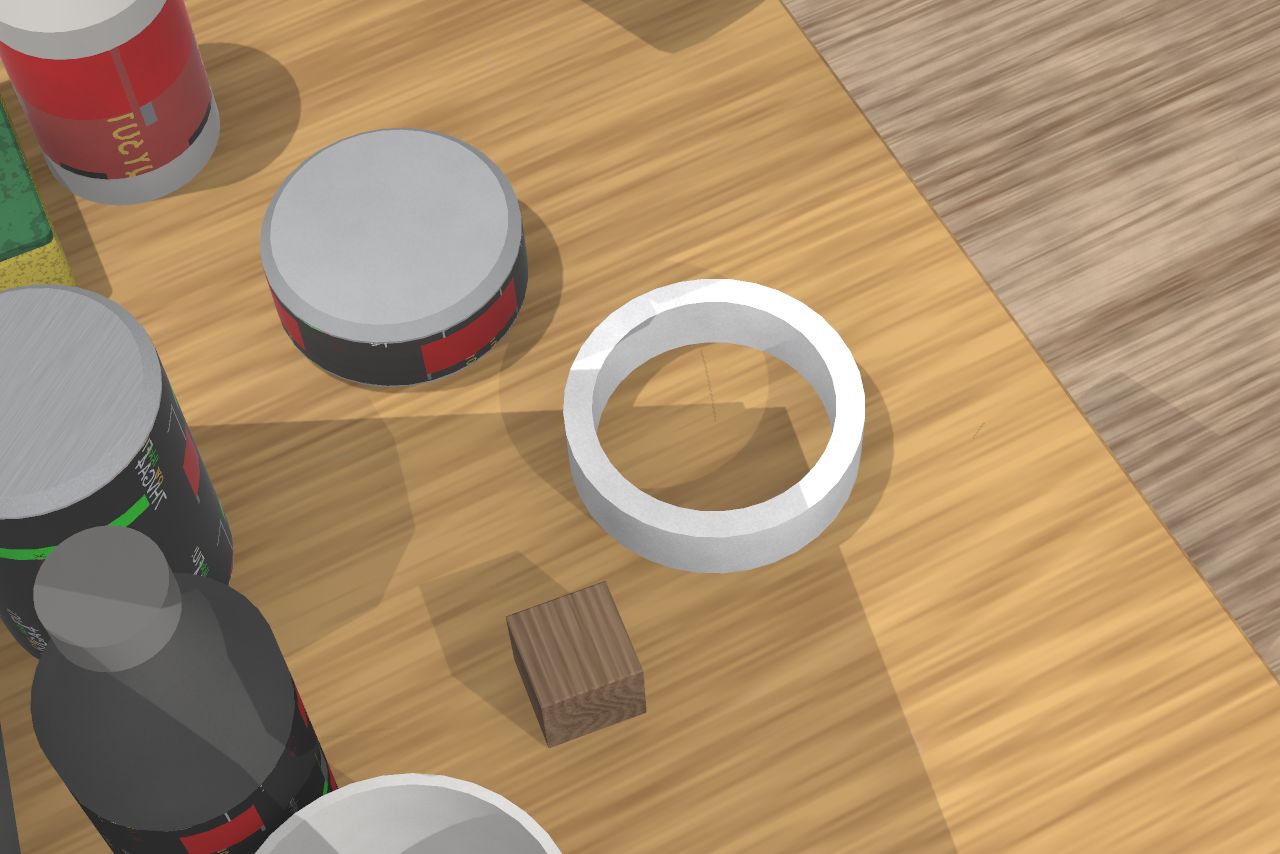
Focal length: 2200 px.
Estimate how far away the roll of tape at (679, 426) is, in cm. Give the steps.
Physical size: about 9.2 cm
Edge pixels: (565, 426), (863, 426)
Size in pixels = 863 - 565 = 298 px
Distance = focal length * physical size / size in pixels = 2200 * 9.2 / 298 = 67.9 cm
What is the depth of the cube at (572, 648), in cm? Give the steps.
Physical size: about 4.1 cm
Edge pixels: (554, 599), (601, 728)
Size in pixels = sqrt((601 - 554)^2 + (728 - 599)^2) = 137 px
Distance = focal length * physical size / size in pixels = 2200 * 4.1 / 137 = 65.8 cm
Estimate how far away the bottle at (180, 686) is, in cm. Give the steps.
Physical size: about 6.0 cm
Edge pixels: (41, 747), (277, 644)
Size in pixels = sqrt((277 - 41)^2 + (747 - 644)^2) = 257 px
Distance = focal length * physical size / size in pixels = 2200 * 6.0 / 257 = 51.4 cm
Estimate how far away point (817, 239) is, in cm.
74.2
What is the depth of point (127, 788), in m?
0.513
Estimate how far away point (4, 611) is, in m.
0.640
